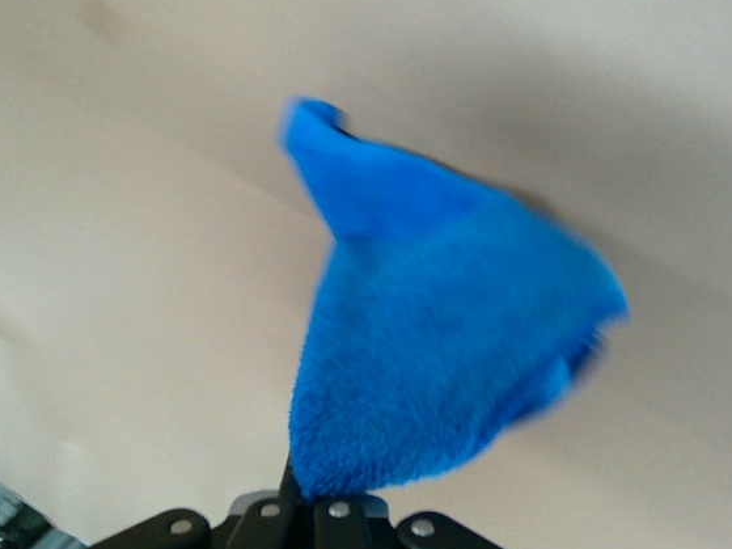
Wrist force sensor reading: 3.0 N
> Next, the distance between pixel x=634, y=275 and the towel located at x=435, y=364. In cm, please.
17.6
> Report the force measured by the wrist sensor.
The wrist force sensor reads 3.0 N.
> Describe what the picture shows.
A fuzzy blue cloth is held up by a black gripper in front of a plain, pale beige background.
